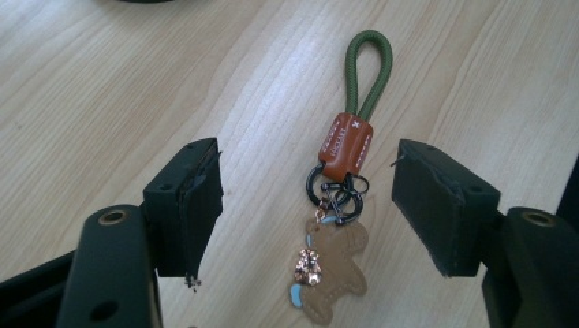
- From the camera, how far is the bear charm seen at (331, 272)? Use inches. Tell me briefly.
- The bear charm seen at (331, 272) is at a depth of 6.6 in.
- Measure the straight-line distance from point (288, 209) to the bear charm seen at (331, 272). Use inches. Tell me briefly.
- Measured point to point, point (288, 209) and the bear charm seen at (331, 272) are 1.7 in apart.
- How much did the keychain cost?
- The photo doesn't show a price, so I can't tell what the keychain cost.
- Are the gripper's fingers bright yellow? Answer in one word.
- No
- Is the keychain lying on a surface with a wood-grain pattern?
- Yes, it is lying on a light surface with a wood-grain pattern.
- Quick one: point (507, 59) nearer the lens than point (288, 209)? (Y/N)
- N
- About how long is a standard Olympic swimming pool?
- A standard Olympic swimming pool is 50 metres long.
